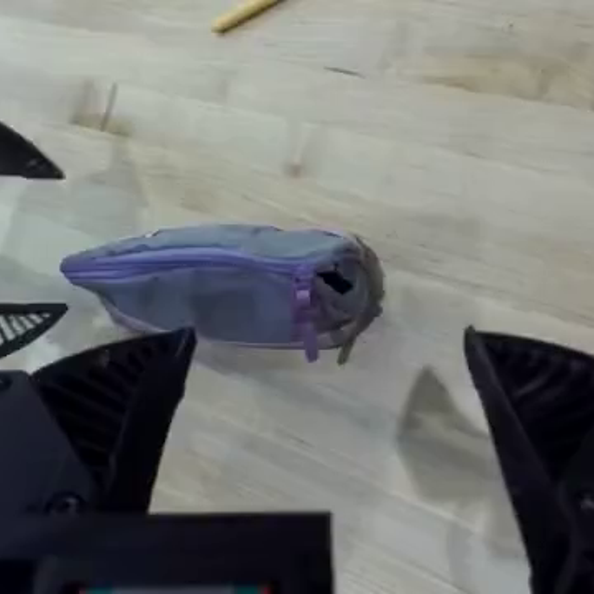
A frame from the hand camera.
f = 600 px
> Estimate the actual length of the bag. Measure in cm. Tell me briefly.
21.5 cm, roughly.
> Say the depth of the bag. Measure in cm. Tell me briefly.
Somewhere near 37.9 cm.
